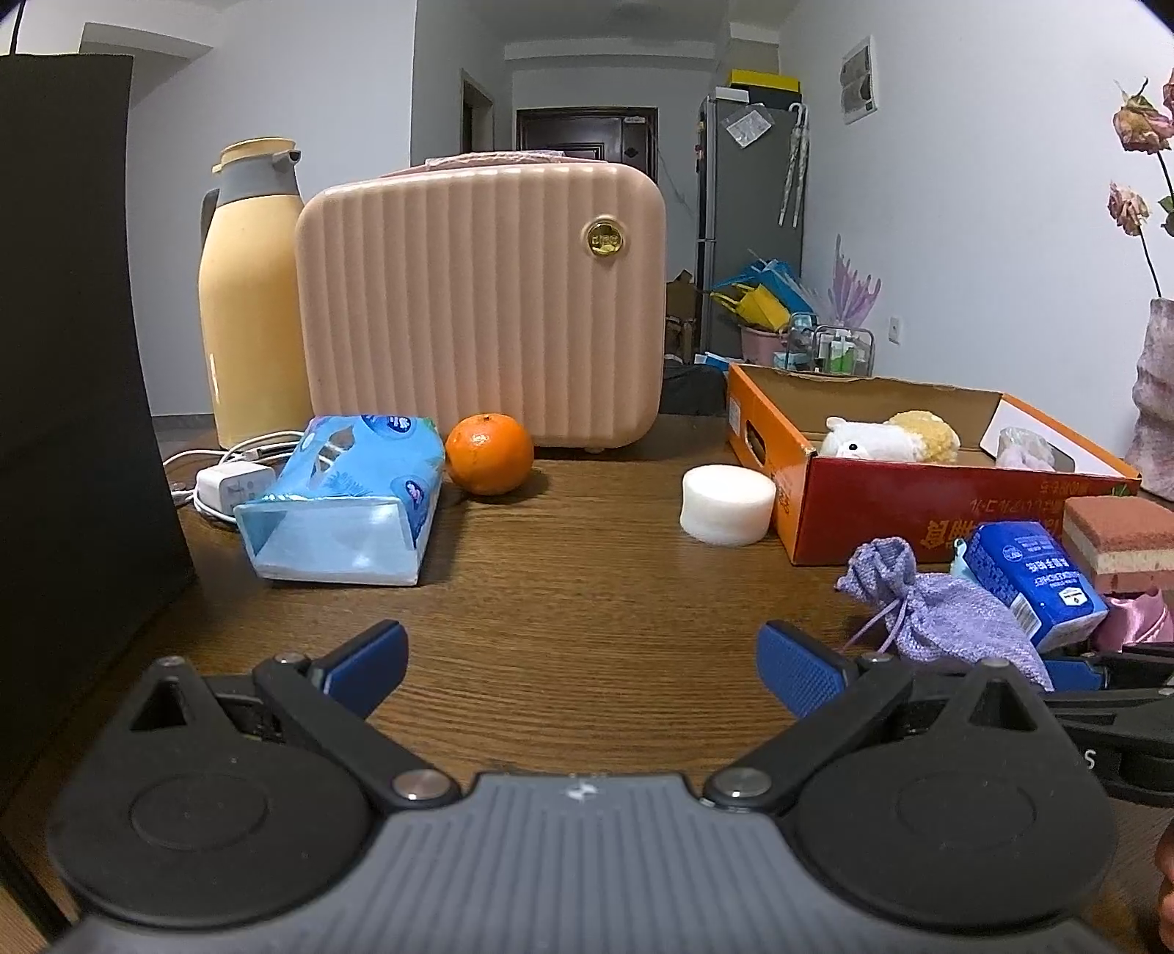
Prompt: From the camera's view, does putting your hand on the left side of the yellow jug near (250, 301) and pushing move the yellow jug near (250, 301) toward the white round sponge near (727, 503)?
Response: yes

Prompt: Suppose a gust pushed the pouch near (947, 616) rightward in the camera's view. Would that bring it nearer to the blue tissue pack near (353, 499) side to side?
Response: no

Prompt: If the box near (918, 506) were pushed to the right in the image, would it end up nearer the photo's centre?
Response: no

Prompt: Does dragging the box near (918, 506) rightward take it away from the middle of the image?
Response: yes

